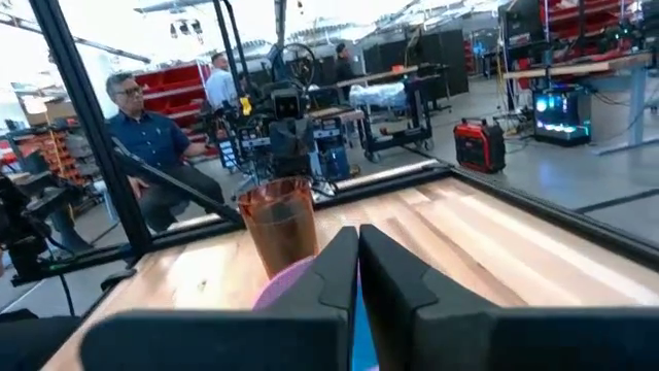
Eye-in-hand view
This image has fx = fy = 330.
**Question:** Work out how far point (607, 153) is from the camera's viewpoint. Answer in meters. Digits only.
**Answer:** 2.86

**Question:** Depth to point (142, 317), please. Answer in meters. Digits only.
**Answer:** 0.03

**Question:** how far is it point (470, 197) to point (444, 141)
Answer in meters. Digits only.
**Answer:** 3.48

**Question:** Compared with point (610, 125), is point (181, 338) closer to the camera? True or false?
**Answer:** True

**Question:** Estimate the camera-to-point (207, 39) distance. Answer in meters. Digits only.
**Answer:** 4.34

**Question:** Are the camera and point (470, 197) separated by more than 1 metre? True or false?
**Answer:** False

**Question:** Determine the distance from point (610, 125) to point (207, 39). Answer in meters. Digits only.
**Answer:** 4.59

